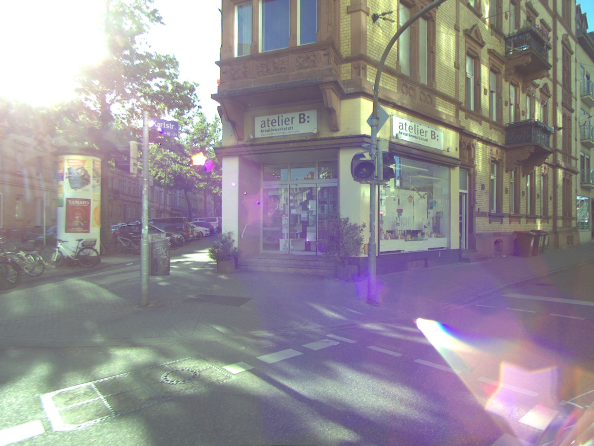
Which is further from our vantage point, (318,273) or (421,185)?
(421,185)

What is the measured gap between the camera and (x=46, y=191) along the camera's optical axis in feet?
48.0

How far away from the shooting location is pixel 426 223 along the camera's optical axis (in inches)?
479

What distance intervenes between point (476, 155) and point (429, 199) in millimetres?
2793

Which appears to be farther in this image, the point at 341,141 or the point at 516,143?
the point at 516,143

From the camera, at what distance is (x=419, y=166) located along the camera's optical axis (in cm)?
1371

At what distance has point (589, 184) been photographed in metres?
26.2

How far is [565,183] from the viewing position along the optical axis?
21.8 meters

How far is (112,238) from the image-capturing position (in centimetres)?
1891

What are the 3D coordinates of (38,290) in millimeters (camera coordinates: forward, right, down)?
(8063, -5813, 1454)

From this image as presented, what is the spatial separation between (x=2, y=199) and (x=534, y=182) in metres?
37.8

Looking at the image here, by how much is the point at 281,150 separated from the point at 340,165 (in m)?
1.75

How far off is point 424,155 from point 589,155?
74.1 ft

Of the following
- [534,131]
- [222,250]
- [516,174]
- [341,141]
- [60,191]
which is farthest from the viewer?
[516,174]

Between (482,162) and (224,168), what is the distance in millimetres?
10129

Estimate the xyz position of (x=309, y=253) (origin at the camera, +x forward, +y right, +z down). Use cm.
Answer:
(1112, 36, 87)

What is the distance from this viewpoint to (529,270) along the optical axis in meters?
11.7

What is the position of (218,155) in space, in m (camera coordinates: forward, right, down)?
(10.85, -2.34, -1.94)

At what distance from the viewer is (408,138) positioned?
10758mm

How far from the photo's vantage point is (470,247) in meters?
14.1

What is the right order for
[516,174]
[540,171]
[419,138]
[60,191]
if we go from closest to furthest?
[419,138] → [60,191] → [516,174] → [540,171]

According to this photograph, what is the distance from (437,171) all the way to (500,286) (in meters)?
4.90

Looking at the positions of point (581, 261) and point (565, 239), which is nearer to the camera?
point (581, 261)
